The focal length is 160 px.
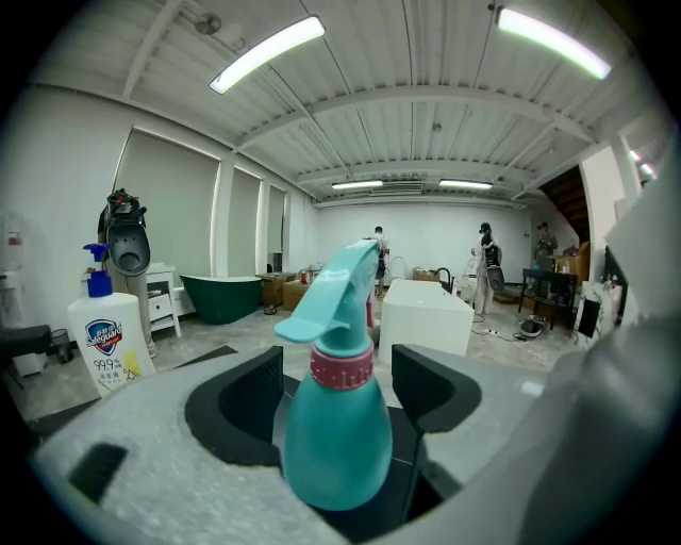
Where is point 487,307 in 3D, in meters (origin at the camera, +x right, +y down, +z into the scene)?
(2.771, 0.700, 2.372)

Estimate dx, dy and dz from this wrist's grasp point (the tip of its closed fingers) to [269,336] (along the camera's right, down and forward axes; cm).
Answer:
(-82.5, 71.6, 157.2)

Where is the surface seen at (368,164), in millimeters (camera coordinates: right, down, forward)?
(594, -2265, 3057)

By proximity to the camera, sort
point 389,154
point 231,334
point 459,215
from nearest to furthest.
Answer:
point 231,334
point 389,154
point 459,215

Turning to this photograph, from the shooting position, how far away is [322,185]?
412.8 centimetres

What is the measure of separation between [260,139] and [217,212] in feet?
4.397

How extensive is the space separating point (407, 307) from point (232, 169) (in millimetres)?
3355

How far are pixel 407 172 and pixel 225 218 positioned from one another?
384.0 centimetres

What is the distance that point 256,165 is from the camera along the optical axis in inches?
106.84

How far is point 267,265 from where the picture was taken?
135.68 inches

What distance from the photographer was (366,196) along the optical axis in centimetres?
431.1

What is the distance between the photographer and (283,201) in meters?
3.832

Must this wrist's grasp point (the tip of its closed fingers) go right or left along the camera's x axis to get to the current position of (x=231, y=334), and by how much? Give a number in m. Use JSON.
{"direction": "left", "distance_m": 1.299}

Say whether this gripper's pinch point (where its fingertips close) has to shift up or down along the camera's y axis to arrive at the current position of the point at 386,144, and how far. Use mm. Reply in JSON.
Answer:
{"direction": "up", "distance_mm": 2299}

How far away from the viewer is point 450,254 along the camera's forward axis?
378.8 cm

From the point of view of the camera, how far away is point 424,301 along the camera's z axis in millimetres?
1319

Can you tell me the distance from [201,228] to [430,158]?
4.295m

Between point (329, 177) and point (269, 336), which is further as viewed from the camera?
point (329, 177)

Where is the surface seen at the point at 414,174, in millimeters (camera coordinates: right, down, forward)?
(1707, -2237, 3224)

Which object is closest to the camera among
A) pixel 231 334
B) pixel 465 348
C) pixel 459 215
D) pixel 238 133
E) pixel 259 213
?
pixel 465 348

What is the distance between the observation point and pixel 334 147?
2.560m

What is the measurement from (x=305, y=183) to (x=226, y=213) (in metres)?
2.327

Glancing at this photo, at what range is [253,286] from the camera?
94.69 inches

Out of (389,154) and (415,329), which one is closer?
(415,329)

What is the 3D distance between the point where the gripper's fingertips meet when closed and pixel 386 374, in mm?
1386

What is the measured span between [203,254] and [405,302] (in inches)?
114.78
